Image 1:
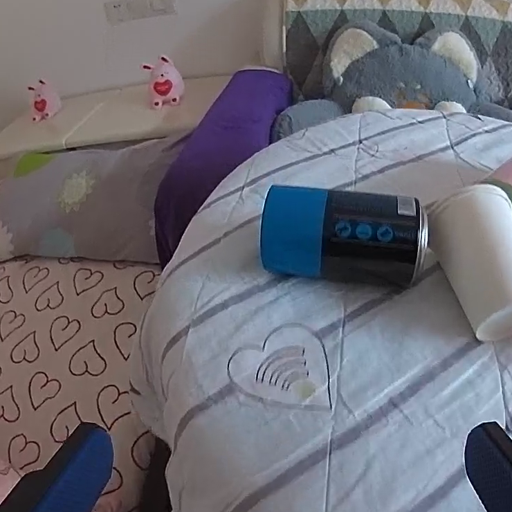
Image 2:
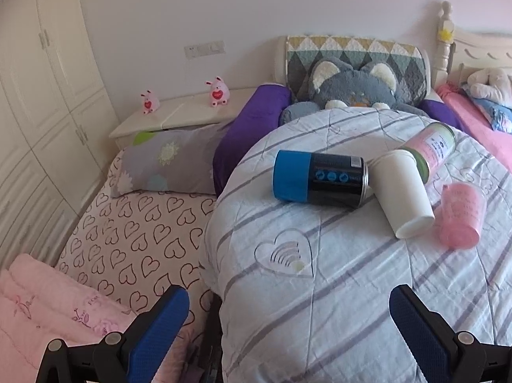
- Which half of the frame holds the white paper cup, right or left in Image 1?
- right
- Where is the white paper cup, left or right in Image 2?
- right
